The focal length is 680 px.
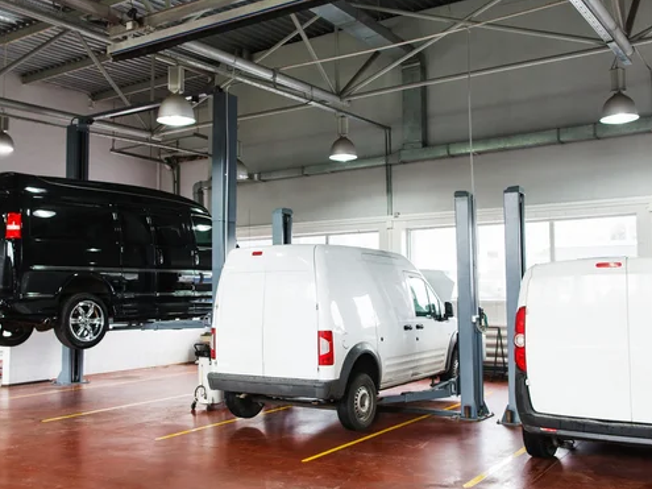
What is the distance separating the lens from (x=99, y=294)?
8891mm

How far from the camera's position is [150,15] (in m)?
7.57

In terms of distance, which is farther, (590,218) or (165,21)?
(590,218)

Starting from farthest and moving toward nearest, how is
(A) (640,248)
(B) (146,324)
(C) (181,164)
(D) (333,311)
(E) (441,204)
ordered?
(C) (181,164)
(E) (441,204)
(A) (640,248)
(B) (146,324)
(D) (333,311)

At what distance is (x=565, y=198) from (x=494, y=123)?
206cm

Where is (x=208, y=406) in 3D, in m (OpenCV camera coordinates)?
(-1.58, 2.18, 9.17)

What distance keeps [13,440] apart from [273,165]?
10.5 m

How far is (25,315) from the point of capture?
8.04 m

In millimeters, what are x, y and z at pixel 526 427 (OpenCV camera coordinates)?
(1711, 1565, 5852)

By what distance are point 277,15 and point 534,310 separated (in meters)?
3.78

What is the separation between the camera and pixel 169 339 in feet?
48.9

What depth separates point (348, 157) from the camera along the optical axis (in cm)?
1278

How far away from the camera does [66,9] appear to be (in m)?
12.3

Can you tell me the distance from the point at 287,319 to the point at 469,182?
7744mm

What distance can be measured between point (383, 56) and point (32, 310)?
9337mm

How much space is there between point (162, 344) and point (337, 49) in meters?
7.54

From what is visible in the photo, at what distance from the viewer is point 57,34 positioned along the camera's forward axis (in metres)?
12.6

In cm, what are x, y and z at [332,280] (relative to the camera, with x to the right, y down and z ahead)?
(7, 37, 706)

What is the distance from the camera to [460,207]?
8.31 m

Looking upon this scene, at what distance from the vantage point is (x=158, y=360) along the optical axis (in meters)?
14.6

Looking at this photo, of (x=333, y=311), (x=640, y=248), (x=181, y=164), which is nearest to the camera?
(x=333, y=311)

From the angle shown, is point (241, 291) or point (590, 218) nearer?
point (241, 291)
